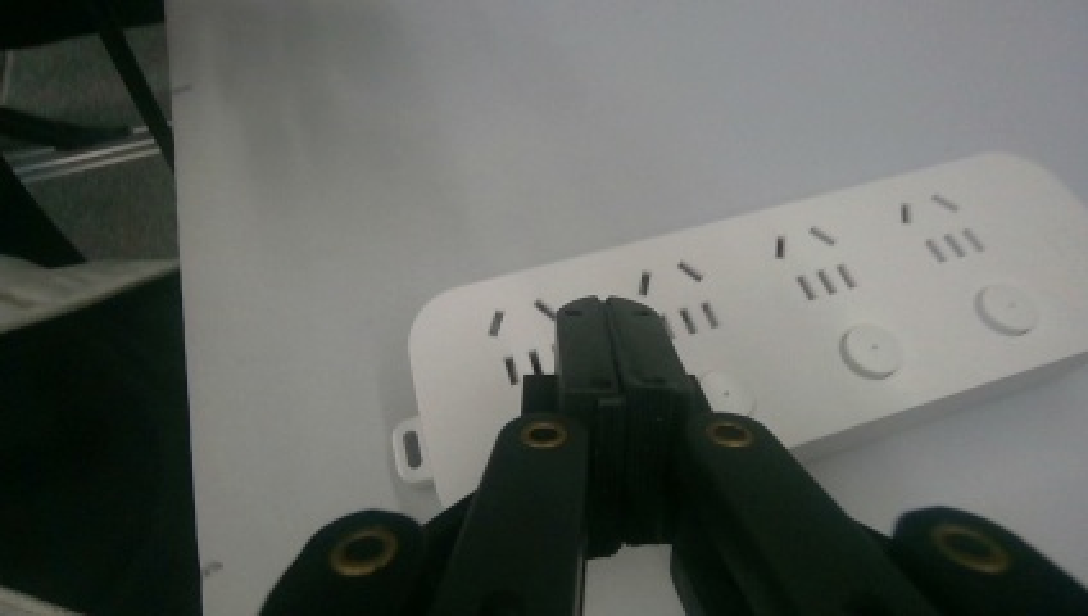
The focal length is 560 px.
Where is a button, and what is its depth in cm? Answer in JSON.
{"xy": [871, 350], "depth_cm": 14.4}
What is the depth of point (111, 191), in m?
1.06
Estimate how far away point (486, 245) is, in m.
0.20
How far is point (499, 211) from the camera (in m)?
0.21
